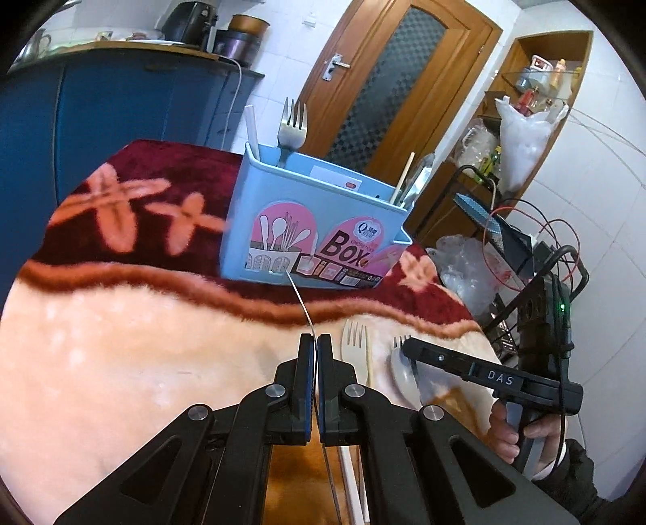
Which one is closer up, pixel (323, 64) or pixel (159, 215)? Between pixel (323, 64) and pixel (159, 215), the lens is nearest to pixel (159, 215).
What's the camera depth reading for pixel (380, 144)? The camera depth at pixel (380, 144) is 128.4 cm.
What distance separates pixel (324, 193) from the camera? Pixel (324, 193) is at a depth of 17.4 cm.
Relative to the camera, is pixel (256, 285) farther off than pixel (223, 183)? No
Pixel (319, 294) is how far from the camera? The range from the camera to pixel (319, 294) is 24.2 cm.
